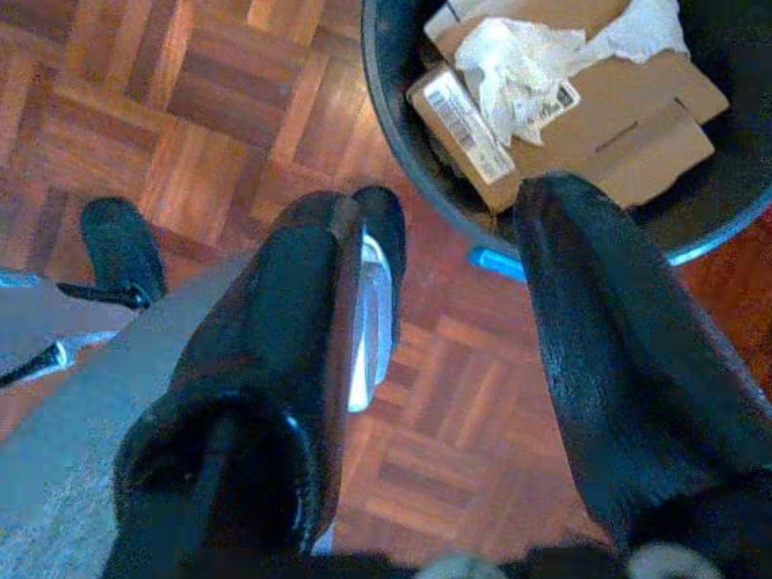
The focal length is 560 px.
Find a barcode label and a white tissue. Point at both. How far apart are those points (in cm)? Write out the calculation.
Barcode label: at (451, 102), depth ~ 47.5 cm
White tissue: at (517, 63), depth ~ 48.5 cm
Difference across the image ~ 6.9 cm
Depth difference = 48.5 - 47.5 = 1.0 cm
Total distance = sqrt(difference across the image**2 + depth difference**2) = sqrt(6.9**2 + 1.0**2) = 7.0 cm
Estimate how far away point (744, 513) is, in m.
0.072
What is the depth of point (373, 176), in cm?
65.2
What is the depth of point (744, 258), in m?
0.707
